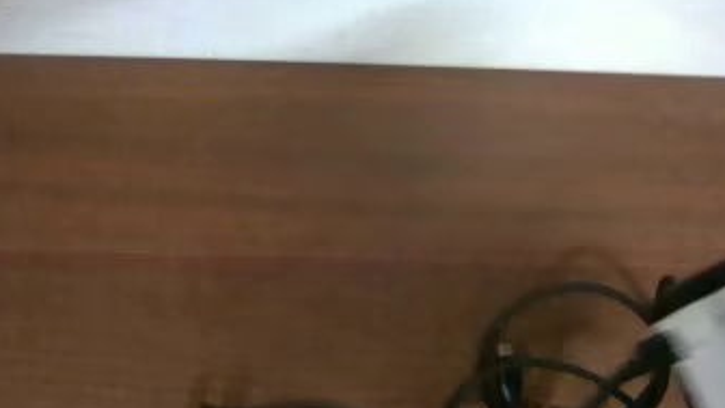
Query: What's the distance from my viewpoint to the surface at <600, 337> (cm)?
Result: 45.1 centimeters.
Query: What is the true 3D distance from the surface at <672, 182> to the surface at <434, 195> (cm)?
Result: 16.8 centimeters.
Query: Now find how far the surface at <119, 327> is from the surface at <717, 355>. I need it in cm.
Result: 34.4 centimeters.
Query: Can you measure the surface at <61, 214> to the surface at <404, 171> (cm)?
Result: 23.6 centimeters.
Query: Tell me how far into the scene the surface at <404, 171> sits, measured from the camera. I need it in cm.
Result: 48.9 centimeters.
